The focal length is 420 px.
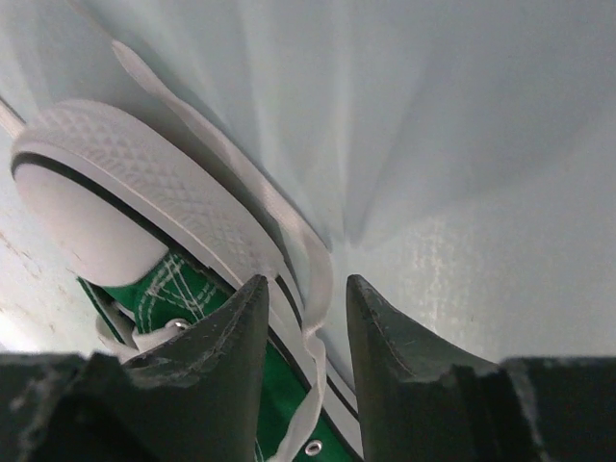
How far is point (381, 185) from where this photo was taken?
0.131 meters

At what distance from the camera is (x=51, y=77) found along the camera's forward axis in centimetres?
15.4

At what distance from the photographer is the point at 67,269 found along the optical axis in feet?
0.865

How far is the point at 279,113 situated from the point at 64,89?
0.090 m

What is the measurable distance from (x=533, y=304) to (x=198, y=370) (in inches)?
4.61

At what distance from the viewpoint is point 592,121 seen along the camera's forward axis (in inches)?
3.79

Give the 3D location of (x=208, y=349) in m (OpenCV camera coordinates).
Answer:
(-0.020, 0.024, 0.083)

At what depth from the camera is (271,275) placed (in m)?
0.153

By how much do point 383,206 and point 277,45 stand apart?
0.059 meters

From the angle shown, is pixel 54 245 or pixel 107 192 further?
pixel 54 245

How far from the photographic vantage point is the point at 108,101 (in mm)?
151

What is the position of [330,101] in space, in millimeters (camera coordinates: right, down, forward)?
(6, -37, 118)

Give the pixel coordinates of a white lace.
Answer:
(228,160)

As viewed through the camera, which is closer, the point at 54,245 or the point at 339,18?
the point at 339,18

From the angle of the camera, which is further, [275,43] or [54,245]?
[54,245]

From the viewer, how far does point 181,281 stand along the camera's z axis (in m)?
0.141

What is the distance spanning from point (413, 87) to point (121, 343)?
0.470 ft

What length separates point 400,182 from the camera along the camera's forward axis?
0.127m
